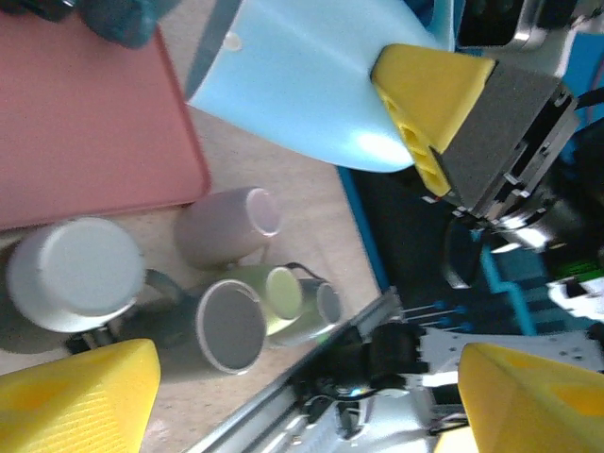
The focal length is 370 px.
(1) Left of the end effector or right of it, where's the pink tray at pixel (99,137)?
[A] right
[B] left
Solution: [B]
(2) Across and up/down, how far is the light blue mug at pixel (281,68) from where the TCP is pointing?
[A] left: 9 mm / up: 64 mm
[B] left: 9 mm / down: 64 mm
Solution: [A]
(3) Teleop check — nudging the hand 150 mm forward, would it still be short of the light blue mug at pixel (281,68)?
[A] No
[B] Yes
Solution: [A]
(4) Ignoring left-right and up-down, how far ahead of the fingers along the approach axis is the pink tray?
[A] 457 mm
[B] 192 mm
[C] 296 mm
Solution: [C]
